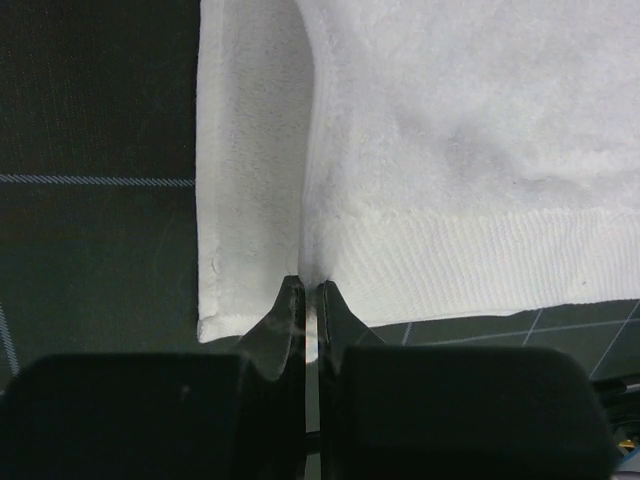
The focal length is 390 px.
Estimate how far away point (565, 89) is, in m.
0.177
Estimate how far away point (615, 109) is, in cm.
18.7
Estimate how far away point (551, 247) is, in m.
0.218
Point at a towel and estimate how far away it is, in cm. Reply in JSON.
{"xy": [254, 57], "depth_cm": 14.6}
